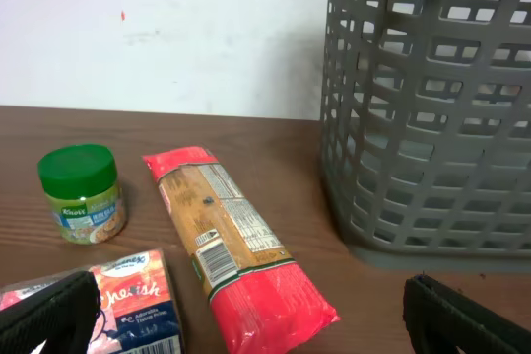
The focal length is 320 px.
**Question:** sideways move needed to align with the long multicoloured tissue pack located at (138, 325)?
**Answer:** Taken left-right from the claw, the long multicoloured tissue pack located at (138, 325) is located 7.1 cm to the left.

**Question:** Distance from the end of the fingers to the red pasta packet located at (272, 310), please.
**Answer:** The red pasta packet located at (272, 310) is located 15.8 cm from the end effector's fingertips.

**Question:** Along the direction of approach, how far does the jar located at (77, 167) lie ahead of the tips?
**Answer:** Along the tool axis, the jar located at (77, 167) sits beyond the tool tip by 19.3 cm.

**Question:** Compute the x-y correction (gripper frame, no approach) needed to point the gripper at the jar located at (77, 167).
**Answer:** The sideways and vertical offset from the gripper's axis to the jar located at (77, 167) is 15.9 cm to the left and 4.7 cm down.

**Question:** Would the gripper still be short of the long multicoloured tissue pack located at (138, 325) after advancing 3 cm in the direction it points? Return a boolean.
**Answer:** True

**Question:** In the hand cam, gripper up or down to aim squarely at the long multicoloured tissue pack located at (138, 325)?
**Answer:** From the wrist cam's viewpoint, getting the tool on the long multicoloured tissue pack located at (138, 325) means going down.

